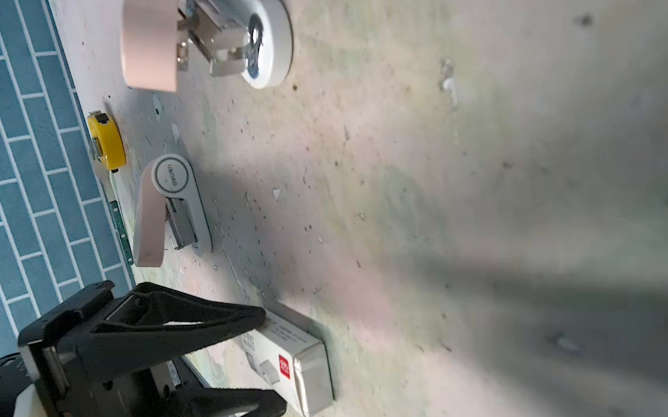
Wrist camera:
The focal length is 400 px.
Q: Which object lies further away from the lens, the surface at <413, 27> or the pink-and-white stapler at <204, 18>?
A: the pink-and-white stapler at <204, 18>
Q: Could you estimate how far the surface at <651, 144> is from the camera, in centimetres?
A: 7.0cm
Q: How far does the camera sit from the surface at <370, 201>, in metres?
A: 0.123m
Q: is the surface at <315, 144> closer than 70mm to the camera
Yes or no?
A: no
